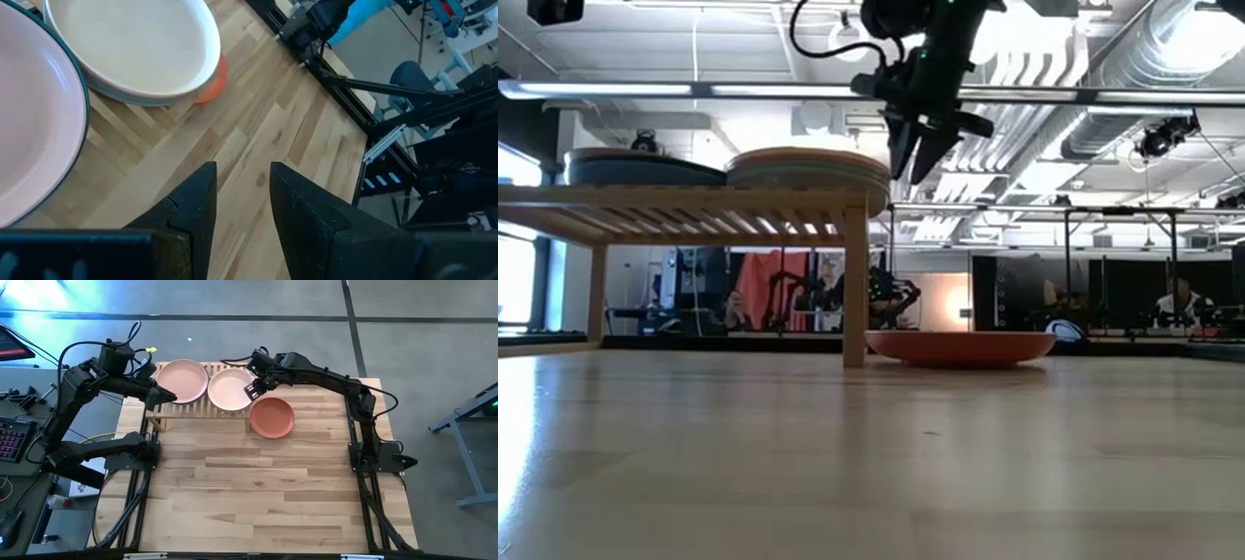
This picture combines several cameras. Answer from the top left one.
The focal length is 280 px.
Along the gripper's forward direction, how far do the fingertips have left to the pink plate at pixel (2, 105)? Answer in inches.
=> 4.6 in
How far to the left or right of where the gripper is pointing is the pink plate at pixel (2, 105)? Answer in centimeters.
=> left 18.5 cm
